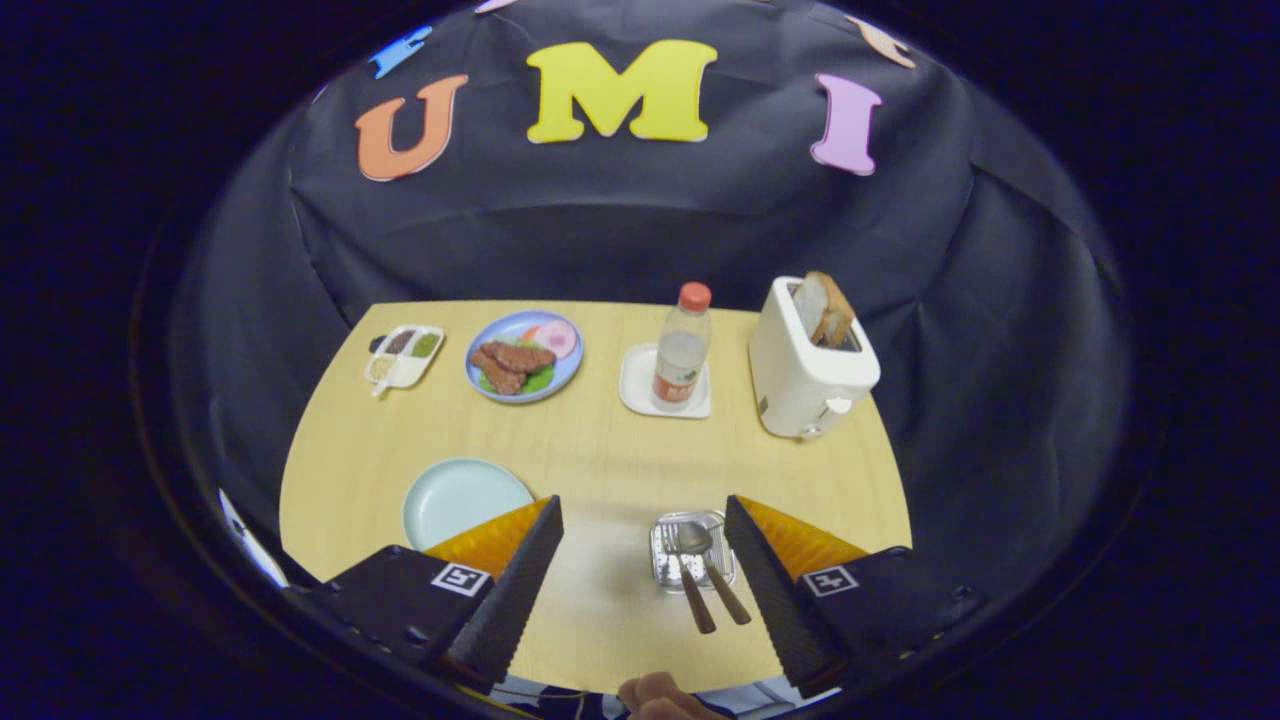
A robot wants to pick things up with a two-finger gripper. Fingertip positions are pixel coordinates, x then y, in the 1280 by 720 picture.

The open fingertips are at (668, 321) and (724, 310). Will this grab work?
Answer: Yes

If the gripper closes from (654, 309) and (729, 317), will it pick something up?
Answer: Yes

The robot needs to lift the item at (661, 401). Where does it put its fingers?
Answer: [[659, 300], [726, 317]]

